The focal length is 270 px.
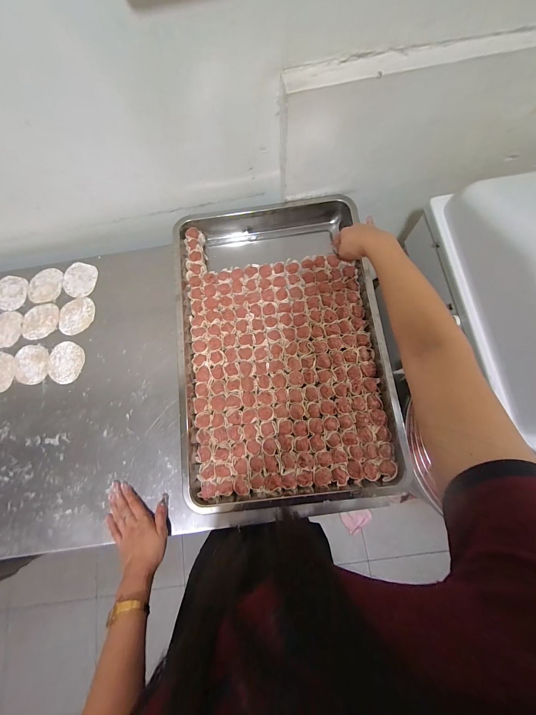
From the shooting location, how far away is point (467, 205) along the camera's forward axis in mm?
468

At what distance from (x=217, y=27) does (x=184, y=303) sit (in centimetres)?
39.0

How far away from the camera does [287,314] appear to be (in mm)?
542

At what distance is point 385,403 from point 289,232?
1.428ft

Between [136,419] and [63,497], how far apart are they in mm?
194

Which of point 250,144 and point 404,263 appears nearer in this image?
point 404,263

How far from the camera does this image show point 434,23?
51.8 centimetres

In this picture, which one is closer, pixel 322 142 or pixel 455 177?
pixel 322 142

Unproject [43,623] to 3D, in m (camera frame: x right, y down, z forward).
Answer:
(-1.150, 1.364, 1.388)

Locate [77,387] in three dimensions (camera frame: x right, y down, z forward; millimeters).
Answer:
(-399, 63, 565)

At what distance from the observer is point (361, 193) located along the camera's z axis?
0.582 m

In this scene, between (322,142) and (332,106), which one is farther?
(322,142)

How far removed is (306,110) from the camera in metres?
0.415

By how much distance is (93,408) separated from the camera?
1.810 feet

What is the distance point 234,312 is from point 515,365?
19.29 inches

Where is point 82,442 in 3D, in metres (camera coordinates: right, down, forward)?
(-0.371, 0.170, 0.540)

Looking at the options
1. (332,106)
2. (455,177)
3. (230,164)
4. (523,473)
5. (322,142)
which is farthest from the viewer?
(455,177)

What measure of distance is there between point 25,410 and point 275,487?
21.07 inches

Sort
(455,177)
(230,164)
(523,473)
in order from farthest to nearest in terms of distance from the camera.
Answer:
(455,177), (230,164), (523,473)

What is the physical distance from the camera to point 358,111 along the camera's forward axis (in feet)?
1.393

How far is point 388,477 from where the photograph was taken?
46.3 cm

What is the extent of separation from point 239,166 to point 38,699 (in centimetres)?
239.8

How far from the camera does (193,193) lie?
53.9cm
